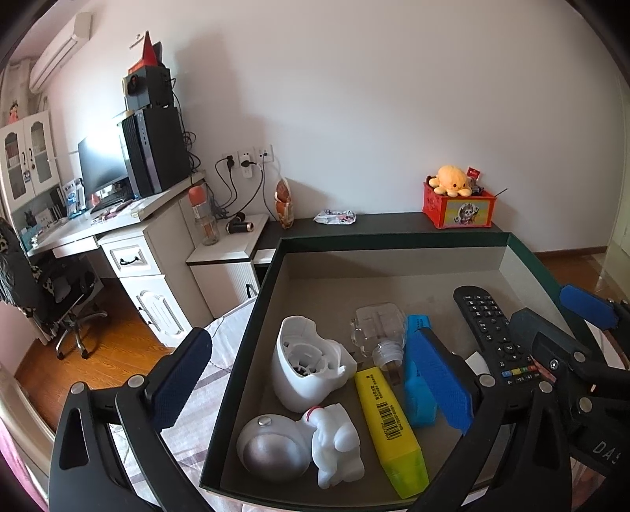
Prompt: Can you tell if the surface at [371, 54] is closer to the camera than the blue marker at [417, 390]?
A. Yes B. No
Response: B. No

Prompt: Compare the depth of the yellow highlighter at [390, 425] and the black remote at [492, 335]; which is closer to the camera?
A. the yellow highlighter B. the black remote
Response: A. the yellow highlighter

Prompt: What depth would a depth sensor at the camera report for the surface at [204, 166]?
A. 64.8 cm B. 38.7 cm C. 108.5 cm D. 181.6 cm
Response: C. 108.5 cm

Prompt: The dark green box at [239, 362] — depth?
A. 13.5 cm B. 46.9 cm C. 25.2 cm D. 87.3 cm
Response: A. 13.5 cm

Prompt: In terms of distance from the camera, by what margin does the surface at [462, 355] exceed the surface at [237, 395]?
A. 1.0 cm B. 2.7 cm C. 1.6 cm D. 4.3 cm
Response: D. 4.3 cm

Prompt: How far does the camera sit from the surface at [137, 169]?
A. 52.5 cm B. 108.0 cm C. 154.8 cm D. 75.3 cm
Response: D. 75.3 cm

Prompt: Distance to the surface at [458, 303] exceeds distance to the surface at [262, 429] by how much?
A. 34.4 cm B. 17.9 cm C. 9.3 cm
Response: C. 9.3 cm

